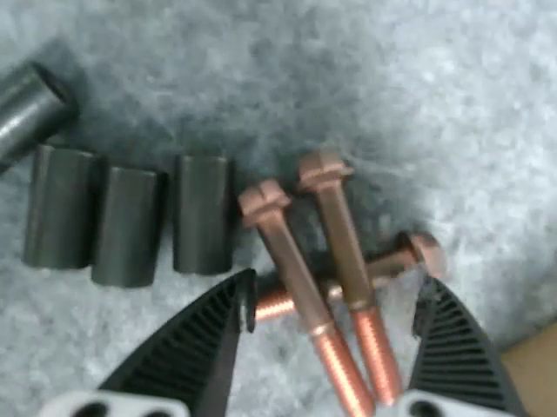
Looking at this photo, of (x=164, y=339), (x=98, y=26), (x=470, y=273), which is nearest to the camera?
(x=164, y=339)

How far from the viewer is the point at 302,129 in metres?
0.125

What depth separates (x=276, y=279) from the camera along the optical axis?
13.0cm

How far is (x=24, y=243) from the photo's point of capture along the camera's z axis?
10.8 cm

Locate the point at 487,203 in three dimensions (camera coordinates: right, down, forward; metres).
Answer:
(0.069, -0.002, 0.136)

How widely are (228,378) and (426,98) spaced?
105 mm

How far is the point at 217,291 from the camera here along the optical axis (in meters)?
0.110

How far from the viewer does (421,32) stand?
127 mm

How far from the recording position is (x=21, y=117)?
104mm

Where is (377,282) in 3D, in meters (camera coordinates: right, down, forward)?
(0.028, 0.023, 0.124)

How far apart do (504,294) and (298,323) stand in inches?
2.91

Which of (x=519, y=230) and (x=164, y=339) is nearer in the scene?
(x=164, y=339)

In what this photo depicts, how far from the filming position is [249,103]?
0.122 m

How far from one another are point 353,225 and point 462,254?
4.5 cm

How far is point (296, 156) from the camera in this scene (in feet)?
0.413

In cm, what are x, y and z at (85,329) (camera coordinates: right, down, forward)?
(-6.4, 3.8, 12.5)

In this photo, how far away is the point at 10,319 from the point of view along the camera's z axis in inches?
4.79

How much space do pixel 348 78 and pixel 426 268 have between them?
0.065 m

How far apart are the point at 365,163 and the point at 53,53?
0.100 metres

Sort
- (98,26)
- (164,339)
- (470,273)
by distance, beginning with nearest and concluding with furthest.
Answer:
(164,339) < (98,26) < (470,273)

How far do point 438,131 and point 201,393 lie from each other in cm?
10.6

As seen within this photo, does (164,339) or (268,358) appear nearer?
(164,339)
